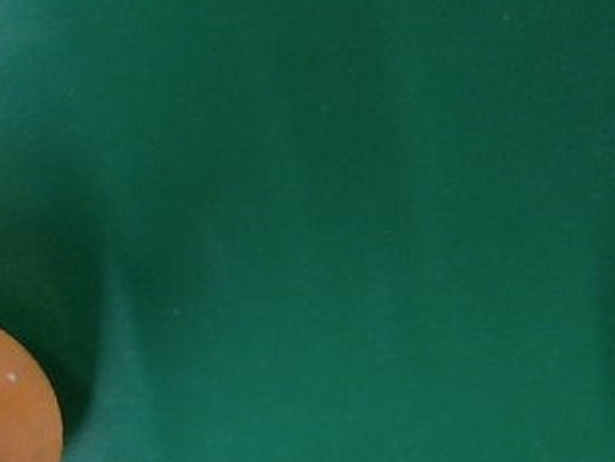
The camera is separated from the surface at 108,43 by 163 millimeters.
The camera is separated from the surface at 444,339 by 188 millimeters.
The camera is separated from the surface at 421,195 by 179 millimeters.
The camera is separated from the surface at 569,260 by 186 millimeters.
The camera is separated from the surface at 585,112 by 178 millimeters.
